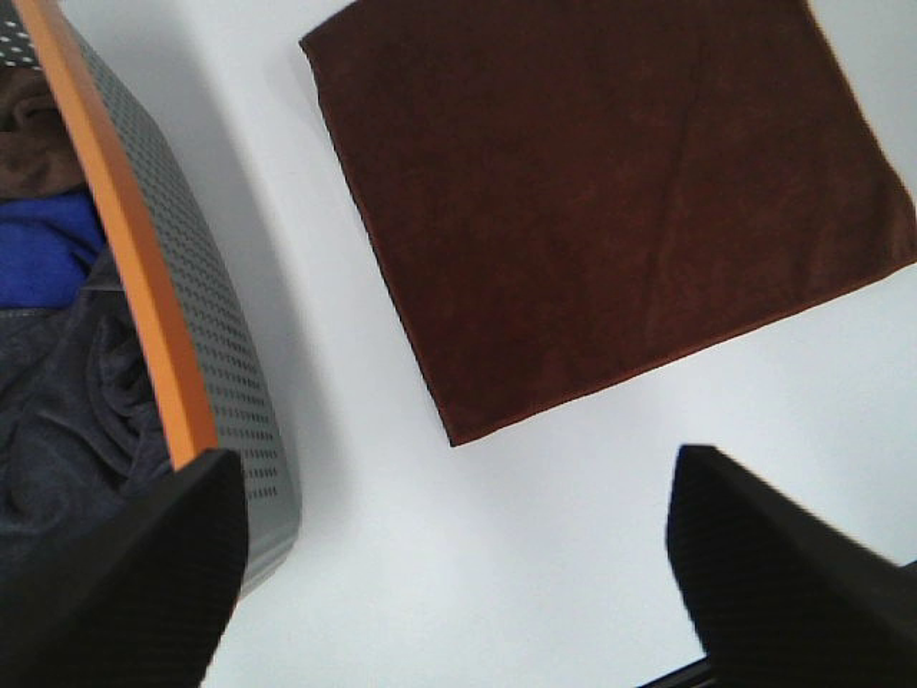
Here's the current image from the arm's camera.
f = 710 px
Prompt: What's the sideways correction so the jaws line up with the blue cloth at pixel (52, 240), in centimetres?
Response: 23.1 centimetres left

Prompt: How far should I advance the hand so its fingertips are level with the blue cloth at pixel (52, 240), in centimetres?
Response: 30.6 centimetres

